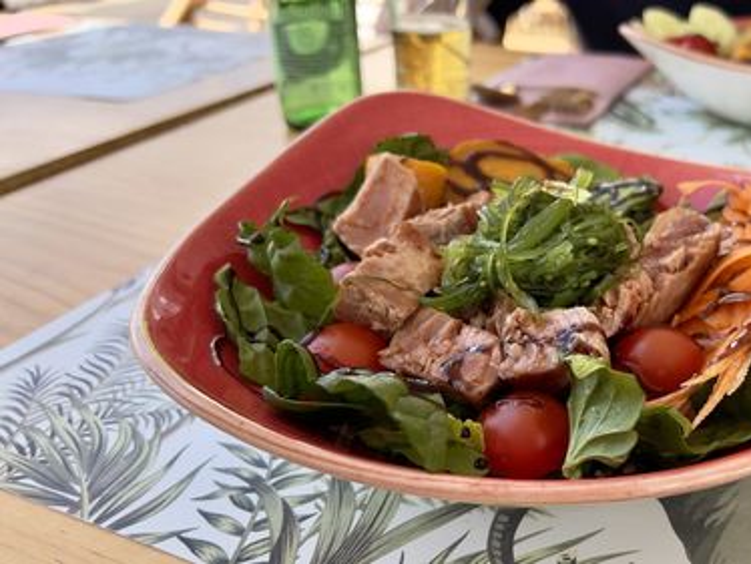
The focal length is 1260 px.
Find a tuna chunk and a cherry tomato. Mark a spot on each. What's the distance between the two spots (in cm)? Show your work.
Tuna chunk: pixel (661, 271), depth ≈ 41.5 cm
Cherry tomato: pixel (659, 358), depth ≈ 37.8 cm
Gap in the image plane ≈ 2.7 cm
Depth gap = 41.5 − 37.8 = 3.7 cm
Straight-line distance = √(gap in the image plane² + depth gap²) = √(2.7² + 3.7²) = 4.6 cm
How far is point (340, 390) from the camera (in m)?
0.351
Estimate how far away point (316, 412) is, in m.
0.356
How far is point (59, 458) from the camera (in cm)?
38.5
